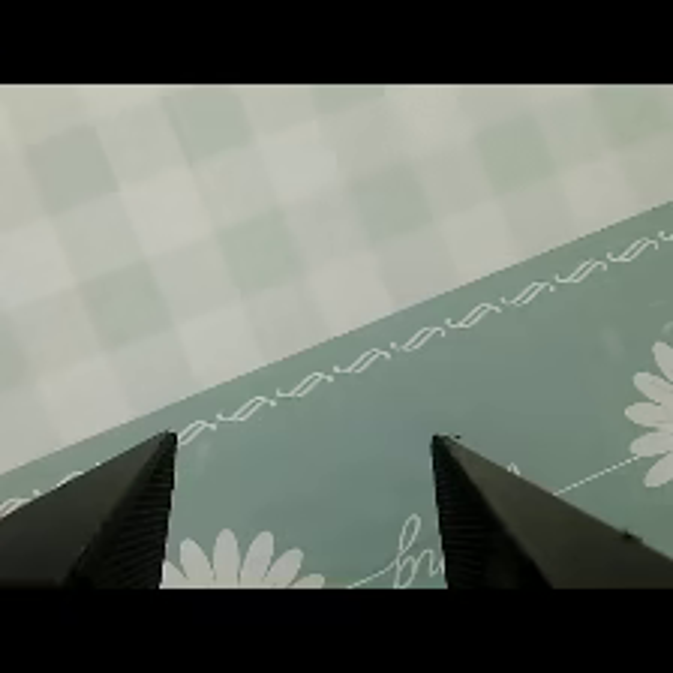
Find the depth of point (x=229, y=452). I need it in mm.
393 millimetres.
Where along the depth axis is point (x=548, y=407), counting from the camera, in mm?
415 millimetres.
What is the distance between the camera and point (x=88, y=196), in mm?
383 millimetres.
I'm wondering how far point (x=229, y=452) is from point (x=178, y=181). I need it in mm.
149 millimetres.
